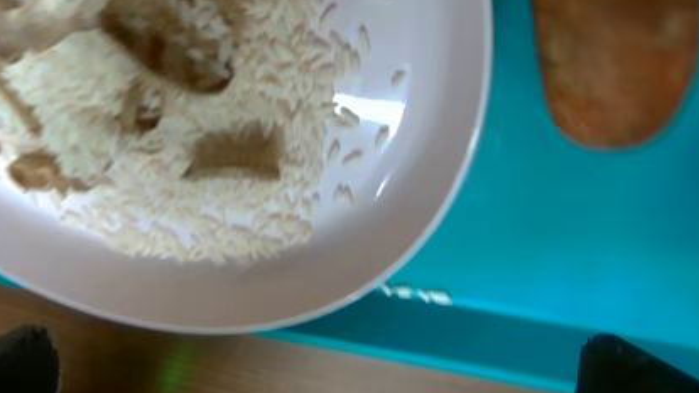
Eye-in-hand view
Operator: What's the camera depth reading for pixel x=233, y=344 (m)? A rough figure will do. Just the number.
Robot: 0.22
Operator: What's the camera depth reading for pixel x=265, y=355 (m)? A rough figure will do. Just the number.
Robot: 0.22
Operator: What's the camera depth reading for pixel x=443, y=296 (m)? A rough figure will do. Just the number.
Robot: 0.18
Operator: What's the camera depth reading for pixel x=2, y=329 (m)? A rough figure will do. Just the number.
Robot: 0.25
